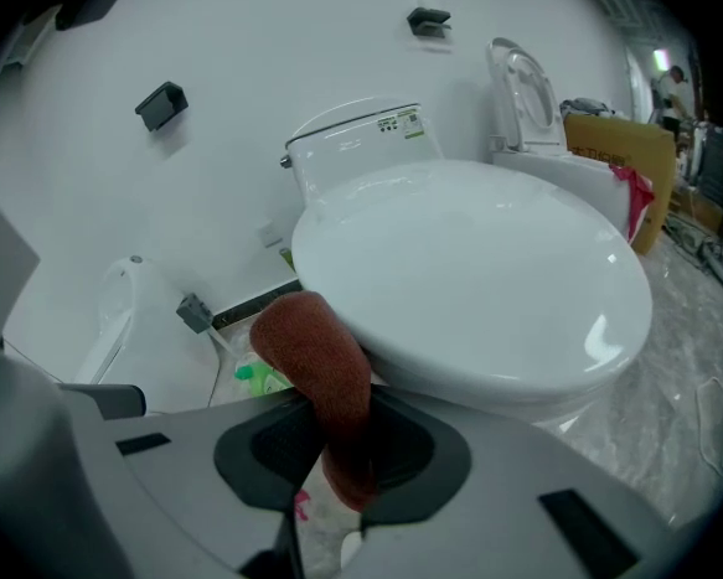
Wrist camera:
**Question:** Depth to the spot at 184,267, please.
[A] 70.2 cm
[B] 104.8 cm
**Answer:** A

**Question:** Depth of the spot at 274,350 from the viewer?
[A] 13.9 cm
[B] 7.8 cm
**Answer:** B

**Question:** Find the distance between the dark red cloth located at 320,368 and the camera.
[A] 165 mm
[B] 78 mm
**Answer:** B

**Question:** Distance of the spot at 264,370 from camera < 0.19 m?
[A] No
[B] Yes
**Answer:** A

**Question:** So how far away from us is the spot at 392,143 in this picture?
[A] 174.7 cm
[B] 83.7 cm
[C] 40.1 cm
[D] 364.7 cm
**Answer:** C

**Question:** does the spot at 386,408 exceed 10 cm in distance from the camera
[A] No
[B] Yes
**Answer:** A

